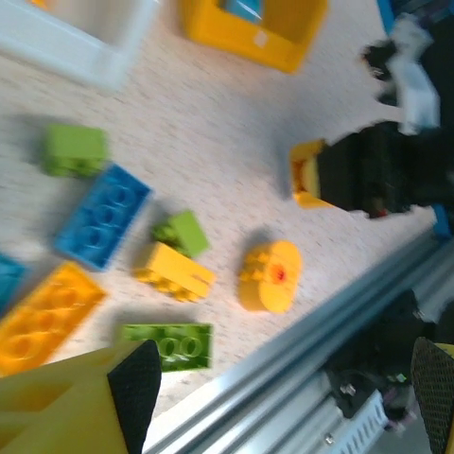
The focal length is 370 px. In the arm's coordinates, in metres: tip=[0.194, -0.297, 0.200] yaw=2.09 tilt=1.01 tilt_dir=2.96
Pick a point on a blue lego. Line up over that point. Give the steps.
Blue lego: at (91, 236)
Spot straight below the gripper: (79, 334)
Offset right in the image ≈ 0.001 m
Offset up in the image ≈ 0.057 m
Image right, in the arm's axes = (cos(yaw), sin(yaw)) = (cos(2.09), sin(2.09)) = (-0.496, 0.868)
Image up, in the arm's axes = (-sin(yaw), cos(yaw)) = (-0.868, -0.496)
Move = offset right * image right + offset up * image up = 0.001 * (-0.496, 0.868) + 0.057 * (-0.868, -0.496) = (-0.050, -0.027) m
New position = tip + move = (0.194, -0.297) + (-0.050, -0.027) = (0.144, -0.324) m
Distance to move = sqrt((-0.050)^2 + (-0.027)^2) = 0.057 m
Already lined up (within 0.02 m)? 0.057 >= 0.02, so no
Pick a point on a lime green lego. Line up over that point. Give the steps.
Lime green lego: at (77, 148)
Spot straight below the gripper: (79, 334)
Offset right in the image ≈ -0.017 m
Offset up in the image ≈ 0.104 m
Image right, in the arm's axes = (cos(yaw), sin(yaw)) = (cos(2.09), sin(2.09)) = (-0.496, 0.868)
Image up, in the arm's axes = (-sin(yaw), cos(yaw)) = (-0.868, -0.496)
Move = offset right * image right + offset up * image up = -0.017 * (-0.496, 0.868) + 0.104 * (-0.868, -0.496) = (-0.082, -0.066) m
New position = tip + move = (0.194, -0.297) + (-0.082, -0.066) = (0.112, -0.363) m
Distance to move = sqrt((-0.082)^2 + (-0.066)^2) = 0.105 m
Already lined up (within 0.02 m)? 0.105 >= 0.02, so no
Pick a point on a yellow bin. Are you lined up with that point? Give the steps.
Yellow bin: at (278, 43)
Spot straight below the gripper: (79, 334)
Offset right in the image ≈ 0.129 m
Offset up in the image ≈ 0.254 m
Image right, in the arm's axes = (cos(yaw), sin(yaw)) = (cos(2.09), sin(2.09)) = (-0.496, 0.868)
Image up, in the arm's axes = (-sin(yaw), cos(yaw)) = (-0.868, -0.496)
Move = offset right * image right + offset up * image up = 0.129 * (-0.496, 0.868) + 0.254 * (-0.868, -0.496) = (-0.284, -0.014) m
New position = tip + move = (0.194, -0.297) + (-0.284, -0.014) = (-0.090, -0.311) m
Distance to move = sqrt((-0.284)^2 + (-0.014)^2) = 0.284 m
Lined up (within 0.02 m)? 0.284 >= 0.02, so no
